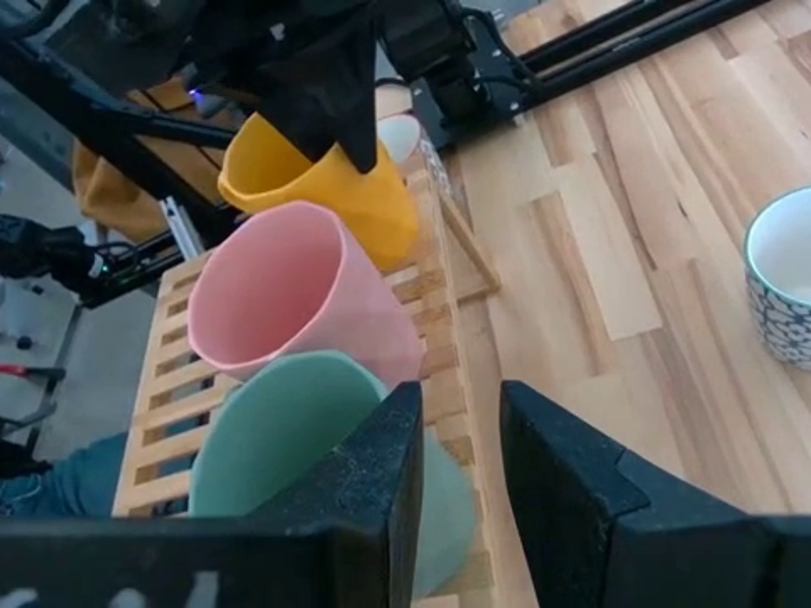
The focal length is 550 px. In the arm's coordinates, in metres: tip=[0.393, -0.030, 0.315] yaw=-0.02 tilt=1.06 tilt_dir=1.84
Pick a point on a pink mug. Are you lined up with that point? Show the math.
Pink mug: pixel (293, 304)
Going straight down, the gripper lands at: (658, 605)
Gap right in the picture ≈ -0.127 m
Gap up in the picture ≈ 0.122 m
Picture right, in the arm's axes = (cos(yaw), sin(yaw)) = (cos(-0.02), sin(-0.02)) = (1.000, -0.020)
Picture up, in the arm's axes = (-sin(yaw), cos(yaw)) = (0.020, 1.000)
Move = gap right * picture right + gap up * picture up = -0.127 * (1.000, -0.020) + 0.122 * (0.020, 1.000) = (-0.125, 0.125) m
New position = tip + move = (0.393, -0.030) + (-0.125, 0.125) = (0.268, 0.095) m
Distance to move = sqrt((-0.125)^2 + 0.125^2) = 0.177 m
Lined up (within 0.02 m)? 0.177 >= 0.02, so no
